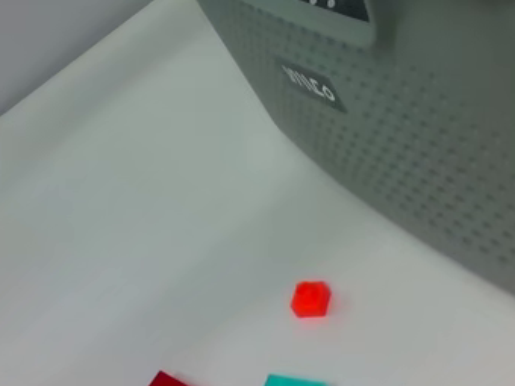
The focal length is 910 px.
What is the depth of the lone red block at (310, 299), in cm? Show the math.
Actual size ≈ 2.0 cm
Endpoints: (291, 299), (330, 299)
Size in the image = 330 - 291 = 39 px
Depth = focal length · actual size / size in the image = 910 · 2.0 / 39 = 46.7 cm
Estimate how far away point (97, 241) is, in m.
0.615
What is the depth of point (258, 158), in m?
0.590
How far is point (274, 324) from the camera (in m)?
0.473
